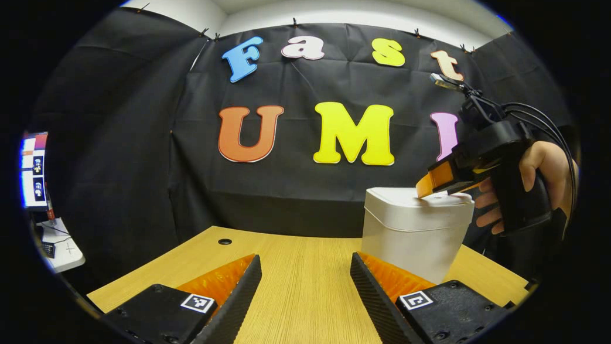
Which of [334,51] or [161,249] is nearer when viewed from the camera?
[161,249]

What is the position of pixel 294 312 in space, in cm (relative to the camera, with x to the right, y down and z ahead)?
(-2.4, 31.7, 27.3)

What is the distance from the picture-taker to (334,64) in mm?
757

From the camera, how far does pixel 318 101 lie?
0.75m

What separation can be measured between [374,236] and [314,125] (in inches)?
22.66

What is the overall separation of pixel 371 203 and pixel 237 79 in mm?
837

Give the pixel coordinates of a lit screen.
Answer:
(34, 169)

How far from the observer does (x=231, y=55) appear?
0.76 m

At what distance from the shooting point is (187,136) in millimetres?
719

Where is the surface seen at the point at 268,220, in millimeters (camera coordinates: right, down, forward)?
(-150, 215, 710)

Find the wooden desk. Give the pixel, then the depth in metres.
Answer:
(298, 298), 0.321 metres

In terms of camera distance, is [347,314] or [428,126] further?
[428,126]

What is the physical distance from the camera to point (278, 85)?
0.76 m

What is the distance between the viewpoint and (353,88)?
0.76 meters

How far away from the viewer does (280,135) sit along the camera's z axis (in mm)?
750

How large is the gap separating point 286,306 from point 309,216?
42.1cm

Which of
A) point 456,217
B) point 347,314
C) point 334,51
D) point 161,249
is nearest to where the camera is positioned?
point 456,217

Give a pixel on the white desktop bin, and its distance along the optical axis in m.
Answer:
[414, 239], 0.233 m

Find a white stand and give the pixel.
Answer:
(60, 249)

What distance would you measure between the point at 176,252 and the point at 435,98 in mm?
1267

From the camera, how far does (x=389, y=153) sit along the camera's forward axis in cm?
73.8
